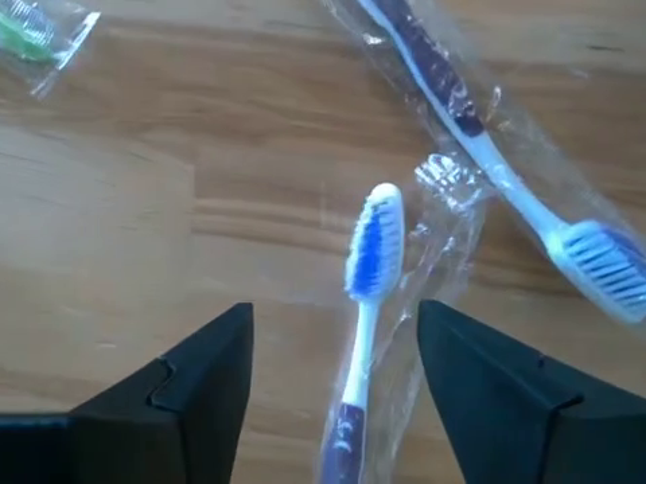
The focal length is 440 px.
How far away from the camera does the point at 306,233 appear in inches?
5.15

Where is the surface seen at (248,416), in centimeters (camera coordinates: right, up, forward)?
(-2.4, -5.6, 13.9)

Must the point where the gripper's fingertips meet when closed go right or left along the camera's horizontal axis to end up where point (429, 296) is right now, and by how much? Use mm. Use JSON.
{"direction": "right", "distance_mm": 26}

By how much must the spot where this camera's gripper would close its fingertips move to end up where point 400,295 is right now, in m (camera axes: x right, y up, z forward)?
(0.017, 0.002, 0.022)

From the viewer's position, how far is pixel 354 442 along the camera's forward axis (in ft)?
0.443

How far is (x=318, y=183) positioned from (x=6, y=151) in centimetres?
9.9

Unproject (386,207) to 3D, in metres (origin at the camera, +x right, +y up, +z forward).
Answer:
(0.017, 0.009, 0.120)

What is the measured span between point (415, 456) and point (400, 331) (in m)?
0.041

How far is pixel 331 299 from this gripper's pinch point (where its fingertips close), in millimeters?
24

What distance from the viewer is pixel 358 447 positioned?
0.136 m

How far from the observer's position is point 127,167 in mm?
131

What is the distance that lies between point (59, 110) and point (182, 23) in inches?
1.82

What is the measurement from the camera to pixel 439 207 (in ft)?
0.419

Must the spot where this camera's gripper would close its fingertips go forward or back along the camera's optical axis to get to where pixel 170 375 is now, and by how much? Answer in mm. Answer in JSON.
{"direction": "back", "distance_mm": 44}

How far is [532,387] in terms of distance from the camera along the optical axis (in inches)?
2.55

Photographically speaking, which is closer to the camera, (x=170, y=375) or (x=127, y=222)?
(x=170, y=375)

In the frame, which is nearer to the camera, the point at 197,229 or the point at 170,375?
the point at 170,375

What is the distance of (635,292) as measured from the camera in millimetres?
123

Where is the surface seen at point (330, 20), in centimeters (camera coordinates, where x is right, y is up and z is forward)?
(0.2, 6.3, 12.3)

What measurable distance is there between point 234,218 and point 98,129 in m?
0.050

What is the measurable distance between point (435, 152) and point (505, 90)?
2.5 cm

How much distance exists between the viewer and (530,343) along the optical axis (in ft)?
0.433

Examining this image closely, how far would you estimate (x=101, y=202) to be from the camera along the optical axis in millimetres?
132
